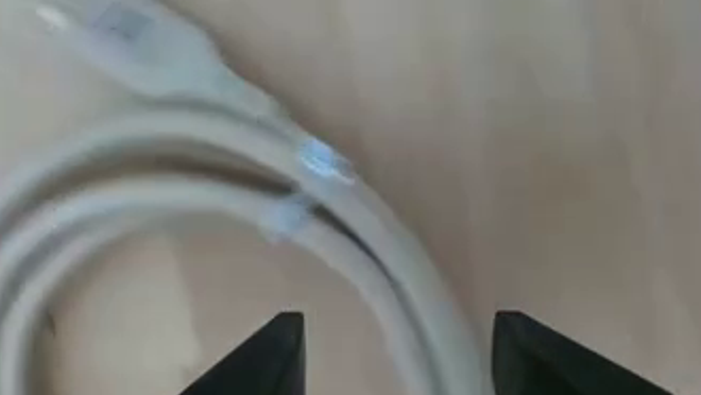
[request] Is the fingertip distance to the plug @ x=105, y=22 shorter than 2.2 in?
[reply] no
